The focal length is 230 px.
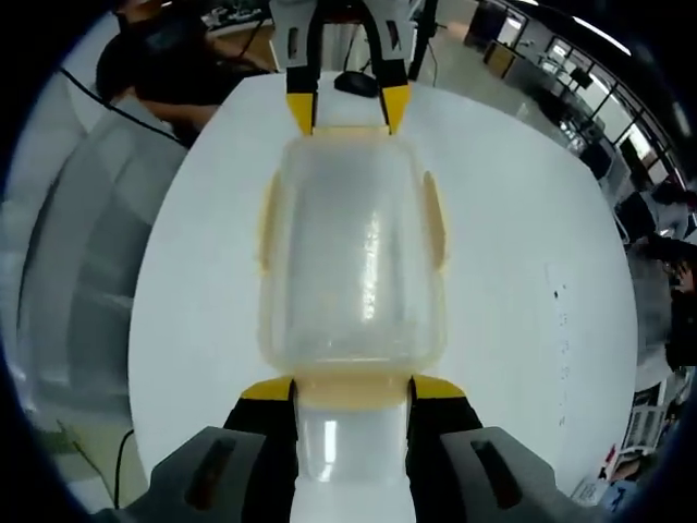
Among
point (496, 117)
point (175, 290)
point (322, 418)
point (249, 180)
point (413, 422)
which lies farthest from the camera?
point (496, 117)

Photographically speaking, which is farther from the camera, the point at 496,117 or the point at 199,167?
the point at 496,117

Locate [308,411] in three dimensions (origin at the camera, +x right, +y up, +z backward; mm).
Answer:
(-40, -133, -181)

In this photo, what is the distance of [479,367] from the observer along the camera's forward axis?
8.14 inches

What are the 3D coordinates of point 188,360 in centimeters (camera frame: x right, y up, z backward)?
(-16.9, -9.6, -18.2)

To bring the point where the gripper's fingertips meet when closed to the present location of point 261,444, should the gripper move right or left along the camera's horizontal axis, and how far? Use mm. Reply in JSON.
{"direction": "left", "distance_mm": 39}

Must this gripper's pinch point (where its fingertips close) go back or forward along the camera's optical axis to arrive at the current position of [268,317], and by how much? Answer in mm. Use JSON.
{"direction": "forward", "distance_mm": 72}

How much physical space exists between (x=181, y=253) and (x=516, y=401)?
444 mm

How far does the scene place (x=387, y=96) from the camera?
0.138 metres

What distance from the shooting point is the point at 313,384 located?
0.110m

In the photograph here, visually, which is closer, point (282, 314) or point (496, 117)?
point (282, 314)

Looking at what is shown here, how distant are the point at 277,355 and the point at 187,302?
0.118m

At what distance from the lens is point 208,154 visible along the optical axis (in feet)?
0.889

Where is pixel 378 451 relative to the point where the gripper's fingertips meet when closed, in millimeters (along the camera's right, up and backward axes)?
(14, -124, -44)

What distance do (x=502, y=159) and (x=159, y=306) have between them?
580 mm

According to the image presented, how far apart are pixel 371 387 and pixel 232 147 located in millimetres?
351

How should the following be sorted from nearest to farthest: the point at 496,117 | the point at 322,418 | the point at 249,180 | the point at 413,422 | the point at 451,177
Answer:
the point at 413,422 → the point at 322,418 → the point at 249,180 → the point at 451,177 → the point at 496,117

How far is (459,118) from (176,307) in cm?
56.5

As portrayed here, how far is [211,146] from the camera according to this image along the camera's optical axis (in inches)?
10.91

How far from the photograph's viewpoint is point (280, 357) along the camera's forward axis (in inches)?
7.28

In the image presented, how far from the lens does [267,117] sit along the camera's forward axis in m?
0.307

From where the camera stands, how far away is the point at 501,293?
23.8 centimetres

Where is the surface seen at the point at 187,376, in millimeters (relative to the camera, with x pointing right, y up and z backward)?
(-171, -113, -175)

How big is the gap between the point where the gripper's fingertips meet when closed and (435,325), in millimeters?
109

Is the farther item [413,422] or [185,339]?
[185,339]

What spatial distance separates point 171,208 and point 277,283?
204mm

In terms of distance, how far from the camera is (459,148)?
0.320 meters
